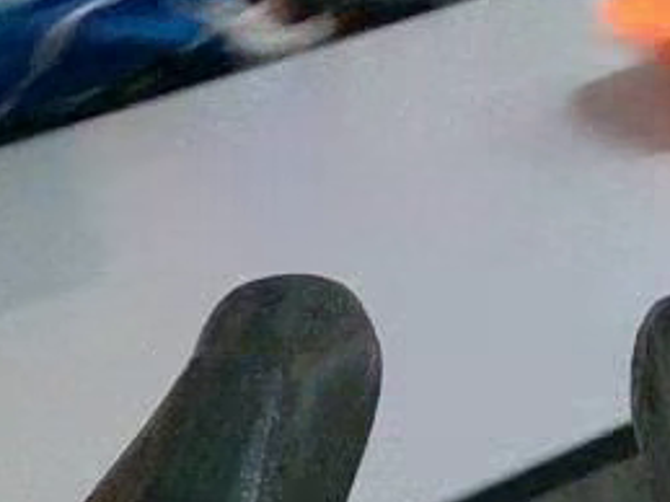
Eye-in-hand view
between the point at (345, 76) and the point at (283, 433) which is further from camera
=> the point at (345, 76)
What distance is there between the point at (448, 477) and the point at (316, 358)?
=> ~29.8 cm
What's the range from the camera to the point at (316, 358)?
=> ~8.5 cm
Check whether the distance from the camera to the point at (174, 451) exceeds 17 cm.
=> nope
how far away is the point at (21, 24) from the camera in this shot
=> ~99.6 cm
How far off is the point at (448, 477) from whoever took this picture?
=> ~37.1 cm
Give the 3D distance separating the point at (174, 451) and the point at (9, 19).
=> ~99.6 cm
